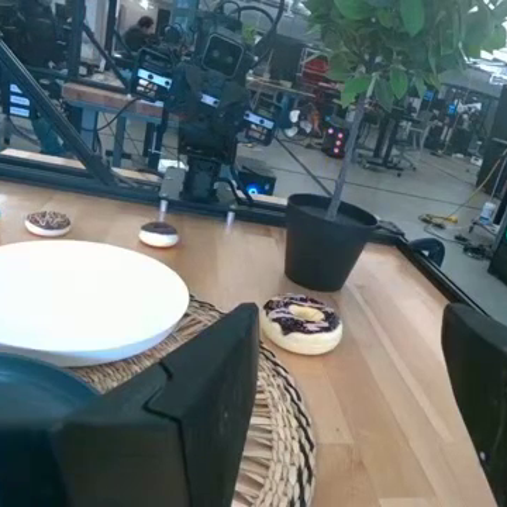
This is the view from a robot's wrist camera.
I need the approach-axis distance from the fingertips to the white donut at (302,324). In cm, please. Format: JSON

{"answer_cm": 29.5}

